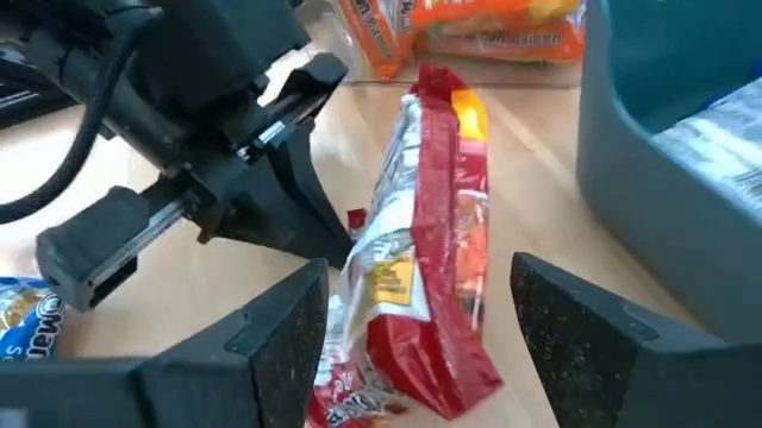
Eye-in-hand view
Would you agree or disagree that, from the camera's view, the packet near [30, 303] is not on the gripper's left? disagree
Someone sharing the camera's viewpoint is told to glance toward the packet near [30, 303]. With 12 o'clock straight ahead, should they glance nearer 9 o'clock or 3 o'clock? 9 o'clock
To tow the teal bin near [673, 54] closer to the centre of the photo, which side of it should the rope be tied to, right or left? left
